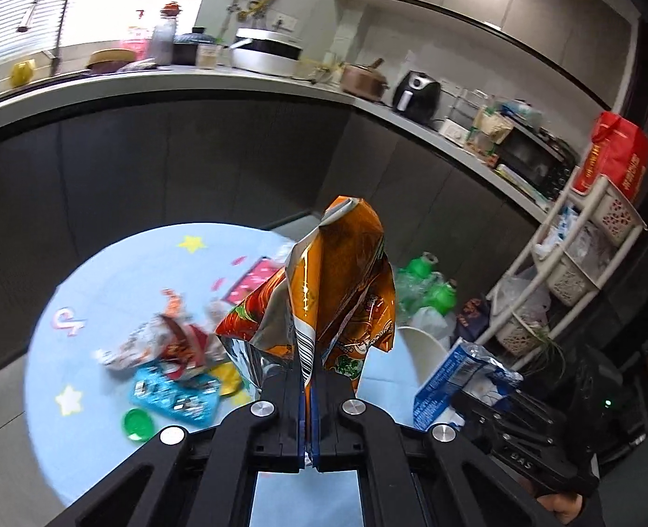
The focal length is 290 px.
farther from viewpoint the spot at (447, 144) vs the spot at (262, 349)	spot at (447, 144)
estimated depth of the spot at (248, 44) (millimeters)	934
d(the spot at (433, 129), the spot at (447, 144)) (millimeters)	389
